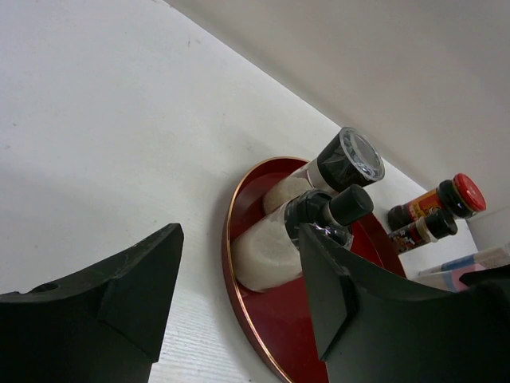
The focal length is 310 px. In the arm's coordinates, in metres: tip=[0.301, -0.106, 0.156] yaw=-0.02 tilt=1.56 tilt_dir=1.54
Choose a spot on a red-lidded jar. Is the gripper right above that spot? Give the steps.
Red-lidded jar: pixel (457, 195)
Spot straight below the gripper: (135, 310)
Error right in the picture ≈ 0.395 m
Error up in the picture ≈ 0.208 m
Picture right, in the arm's axes = (cos(yaw), sin(yaw)) = (cos(-0.02), sin(-0.02)) = (1.000, -0.020)
Picture up, in the arm's axes = (-sin(yaw), cos(yaw)) = (0.020, 1.000)
Move = error right · picture right + error up · picture up = 0.395 · (1.000, -0.020) + 0.208 · (0.020, 1.000) = (0.399, 0.200) m
Target = tip + move = (0.301, -0.106) + (0.399, 0.200) = (0.700, 0.094) m
Length of the move = √(0.399² + 0.200²) = 0.446 m
Lined up (within 0.02 m)? 0.446 ≥ 0.02, so no
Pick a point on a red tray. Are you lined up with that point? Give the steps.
Red tray: pixel (273, 317)
Spot straight below the gripper: (135, 310)
Error right in the picture ≈ 0.134 m
Error up in the picture ≈ 0.018 m (measured in the arm's xy plane; from this camera angle, the point appears below the landing spot)
Picture right, in the arm's axes = (cos(yaw), sin(yaw)) = (cos(-0.02), sin(-0.02)) = (1.000, -0.020)
Picture up, in the arm's axes = (-sin(yaw), cos(yaw)) = (0.020, 1.000)
Move = error right · picture right + error up · picture up = 0.134 · (1.000, -0.020) + 0.018 · (0.020, 1.000) = (0.134, 0.015) m
Target = tip + move = (0.301, -0.106) + (0.134, 0.015) = (0.435, -0.091) m
Length of the move = √(0.134² + 0.015²) = 0.135 m
Lined up (within 0.02 m)? 0.135 ≥ 0.02, so no
